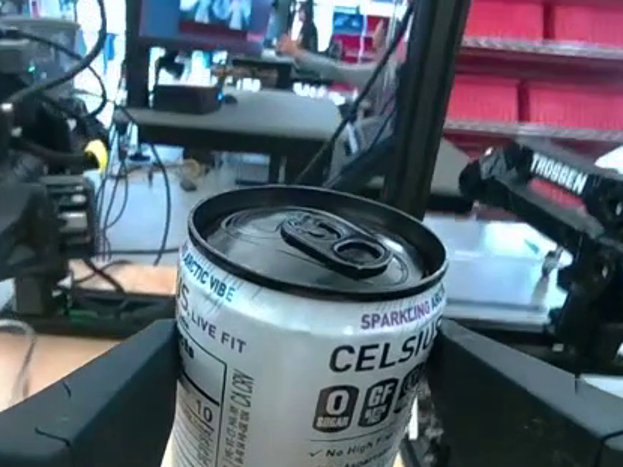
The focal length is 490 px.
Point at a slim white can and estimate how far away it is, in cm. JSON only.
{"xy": [308, 364], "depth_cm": 8.1}
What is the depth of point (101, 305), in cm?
56.3
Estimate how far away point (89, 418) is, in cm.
6.1
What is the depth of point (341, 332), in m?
0.08
